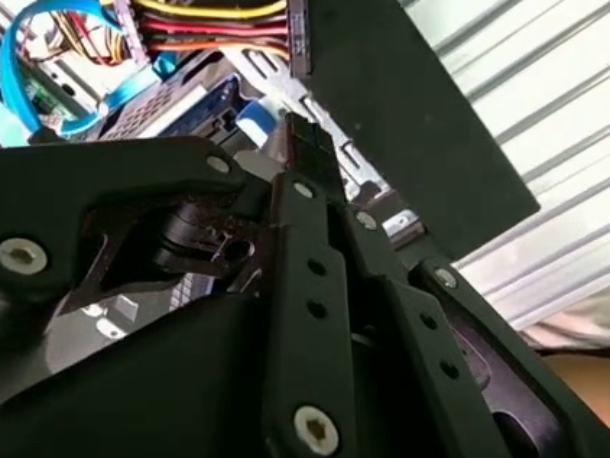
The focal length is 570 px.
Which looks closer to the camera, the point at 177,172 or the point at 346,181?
the point at 177,172

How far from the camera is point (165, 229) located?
0.109 metres

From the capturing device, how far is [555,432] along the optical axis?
9.9cm

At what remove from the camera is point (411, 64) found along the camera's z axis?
0.560 feet

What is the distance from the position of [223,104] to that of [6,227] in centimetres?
13.5

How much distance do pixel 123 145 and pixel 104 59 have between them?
209 millimetres

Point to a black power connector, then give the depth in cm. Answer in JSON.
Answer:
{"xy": [294, 25], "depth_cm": 14.6}

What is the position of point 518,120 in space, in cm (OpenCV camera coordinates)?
(14.0, -7.2, 38.4)

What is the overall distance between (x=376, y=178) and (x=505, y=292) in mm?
312

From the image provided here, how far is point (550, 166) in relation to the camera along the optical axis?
407 mm

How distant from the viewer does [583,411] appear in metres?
0.104

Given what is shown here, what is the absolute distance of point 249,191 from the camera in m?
0.120

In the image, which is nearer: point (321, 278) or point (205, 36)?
point (321, 278)

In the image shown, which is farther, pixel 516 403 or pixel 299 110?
pixel 299 110

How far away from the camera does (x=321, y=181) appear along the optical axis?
0.455ft

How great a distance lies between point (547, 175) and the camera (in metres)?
0.411

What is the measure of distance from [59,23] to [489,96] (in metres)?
0.262

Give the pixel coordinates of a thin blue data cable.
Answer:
(10, 74)

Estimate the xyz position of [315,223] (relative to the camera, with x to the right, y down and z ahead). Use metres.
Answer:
(0.002, -0.001, 0.113)
